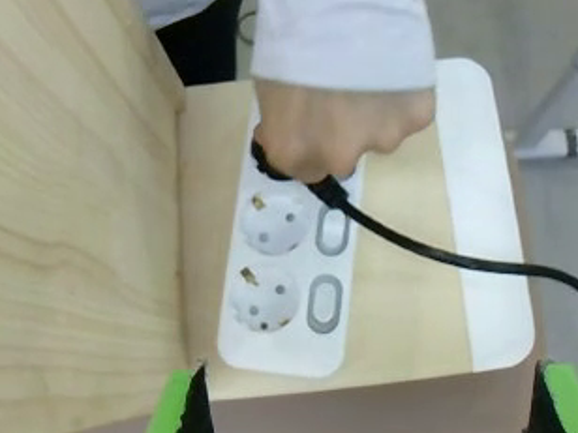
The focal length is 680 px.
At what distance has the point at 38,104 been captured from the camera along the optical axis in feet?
0.684

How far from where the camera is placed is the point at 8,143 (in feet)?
0.605

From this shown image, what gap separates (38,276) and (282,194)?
0.196m

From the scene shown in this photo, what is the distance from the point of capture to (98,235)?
26.0 cm

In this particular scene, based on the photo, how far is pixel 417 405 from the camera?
1.405ft

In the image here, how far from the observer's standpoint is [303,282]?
1.230 feet

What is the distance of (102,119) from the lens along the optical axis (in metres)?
0.276

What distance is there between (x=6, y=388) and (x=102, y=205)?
0.113 metres

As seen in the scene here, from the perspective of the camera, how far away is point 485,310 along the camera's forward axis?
38.7cm

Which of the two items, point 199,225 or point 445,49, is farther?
point 445,49

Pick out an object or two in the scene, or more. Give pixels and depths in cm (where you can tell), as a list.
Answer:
- long thin black power cable (503, 267)
- white multi-socket power strip (288, 274): 37.4 cm

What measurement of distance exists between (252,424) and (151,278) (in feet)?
0.485

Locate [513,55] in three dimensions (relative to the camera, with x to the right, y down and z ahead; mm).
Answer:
(500, -364, 1437)

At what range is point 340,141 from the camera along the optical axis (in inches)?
13.31

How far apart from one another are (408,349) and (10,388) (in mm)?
261

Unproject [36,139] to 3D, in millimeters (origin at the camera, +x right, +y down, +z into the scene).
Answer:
(-80, -24, 205)

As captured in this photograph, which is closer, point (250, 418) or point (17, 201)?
point (17, 201)
